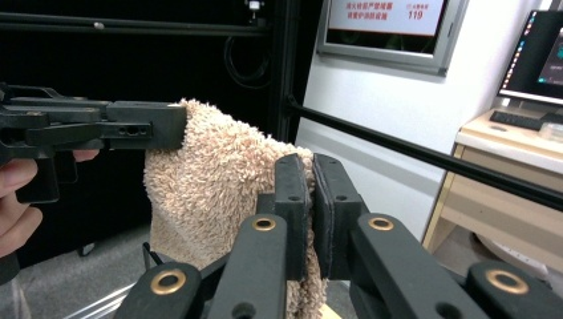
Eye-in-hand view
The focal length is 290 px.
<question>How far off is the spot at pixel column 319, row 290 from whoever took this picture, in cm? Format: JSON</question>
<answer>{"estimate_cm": 9.4}</answer>
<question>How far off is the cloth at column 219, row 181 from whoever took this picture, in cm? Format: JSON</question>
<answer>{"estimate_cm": 15.4}</answer>
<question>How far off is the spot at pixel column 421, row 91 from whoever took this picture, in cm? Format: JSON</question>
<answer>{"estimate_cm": 116.0}</answer>
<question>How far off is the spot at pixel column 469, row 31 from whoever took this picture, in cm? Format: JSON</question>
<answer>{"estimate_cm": 100.0}</answer>
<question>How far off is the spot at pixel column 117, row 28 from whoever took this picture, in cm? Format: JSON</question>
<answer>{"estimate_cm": 87.2}</answer>
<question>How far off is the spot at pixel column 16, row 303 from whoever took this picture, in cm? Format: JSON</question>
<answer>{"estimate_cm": 112.8}</answer>
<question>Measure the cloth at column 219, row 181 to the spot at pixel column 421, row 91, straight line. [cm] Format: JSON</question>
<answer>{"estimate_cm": 120.7}</answer>
